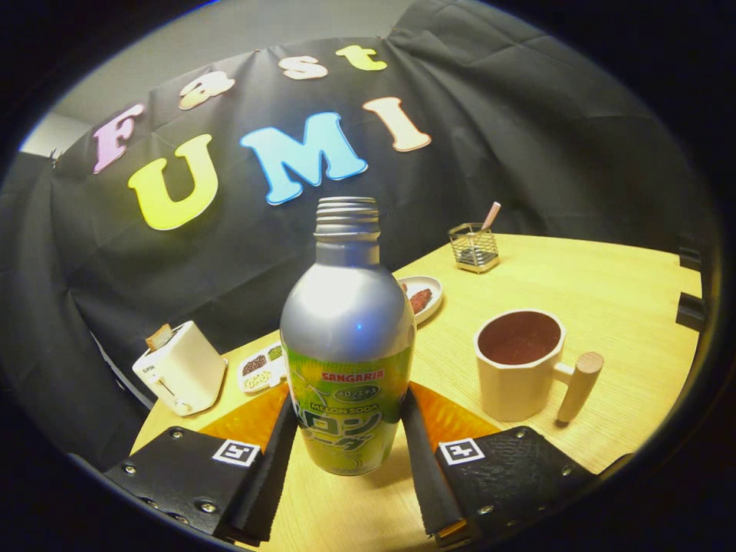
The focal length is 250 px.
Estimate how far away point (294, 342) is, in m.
0.096
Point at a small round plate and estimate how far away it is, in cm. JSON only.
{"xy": [417, 282], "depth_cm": 57.1}
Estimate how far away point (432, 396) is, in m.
0.117
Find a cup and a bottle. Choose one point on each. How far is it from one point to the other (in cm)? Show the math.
Cup: pixel (519, 378), depth ≈ 14.5 cm
Bottle: pixel (346, 323), depth ≈ 9.0 cm
Offset across the image ≈ 14.3 cm
Depth offset = 14.5 − 9.0 = 5.5 cm
Distance = √(offset across the image² + depth offset²) = √(14.3² + 5.5²) = 15.3 cm
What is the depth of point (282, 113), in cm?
63.0
